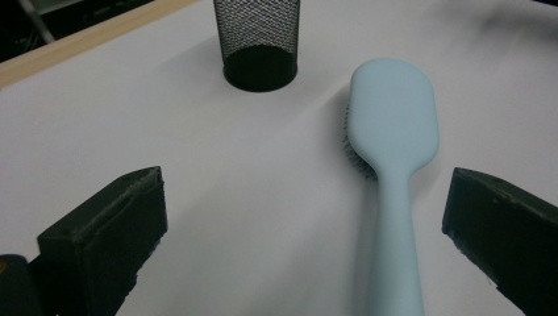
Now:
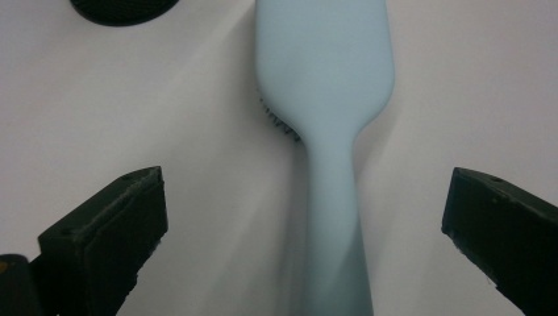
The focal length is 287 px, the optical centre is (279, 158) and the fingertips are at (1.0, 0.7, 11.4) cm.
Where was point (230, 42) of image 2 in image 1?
[325, 110]
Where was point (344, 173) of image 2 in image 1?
[403, 195]
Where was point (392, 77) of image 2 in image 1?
[438, 139]
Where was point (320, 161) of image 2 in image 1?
[388, 186]
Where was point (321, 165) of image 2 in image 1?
[389, 188]
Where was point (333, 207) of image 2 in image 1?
[396, 217]
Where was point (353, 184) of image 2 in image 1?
[409, 206]
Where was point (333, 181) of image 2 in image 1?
[396, 199]
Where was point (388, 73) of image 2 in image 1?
[436, 136]
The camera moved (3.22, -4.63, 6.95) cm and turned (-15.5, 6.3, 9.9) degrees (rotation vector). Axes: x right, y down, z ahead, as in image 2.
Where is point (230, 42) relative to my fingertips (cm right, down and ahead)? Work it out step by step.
In image 1: (325, 110)
Lens distortion: small
Corrected for the turn = (325, 110) rotated by (15.5, -6.3, -9.9) degrees = (279, 20)
Parallax in x = 279 - 230 = 49 px
Pixels from centre = 279 - 279 = 0 px
Depth = (focal length * move right - pixels from centre * move ahead) / parallax = (287 * 3.22 - 0 * 6.95) / 49 = (924.14 - 0) / 49 = 924.14 / 49 = 18.9 cm
Right of the camera = (x - centre x) * depth / focal length = (230 - 279) * 18.9 / 287 = -3.2 cm
Down from the camera = (y - centre y) * depth / focal length = (42 - 158) * 18.9 / 287 = -7.6 cm
From the fingertips = (right, down, depth) - fingertips = (-3.2, -7.6, 18.9) - (1.0, 0.7, 11.4) = (-4.2, -8.3, 7.5) cm
Would the fingertips close on that exact spot? no
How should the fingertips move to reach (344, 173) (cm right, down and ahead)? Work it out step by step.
In image 1: (403, 195)
Lens distortion: small
Corrected for the turn = (403, 195) rotated by (15.5, -6.3, -9.9) degrees = (366, 99)
Parallax in y = 99 - 173 = -74 px
Pixels from centre = 99 - 158 = -59 px
Depth = (focal length * move down - pixels from centre * move ahead) / parallax = (287 * (-4.63) - (-59) * 6.95) / (-74) = (-1328.81 - (-410.05)) / (-74) = -918.76 / (-74) = 12.4 cm
Right of the camera = (x - centre x) * depth / focal length = (344 - 279) * 12.4 / 287 = 2.8 cm
Down from the camera = (y - centre y) * depth / focal length = (173 - 158) * 12.4 / 287 = 0.6 cm
From the fingertips = (right, down, depth) - fingertips = (2.8, 0.6, 12.4) - (1.0, 0.7, 11.4) = (1.8, -0.1, 1.0) cm
Would the fingertips close on that exact spot? maybe
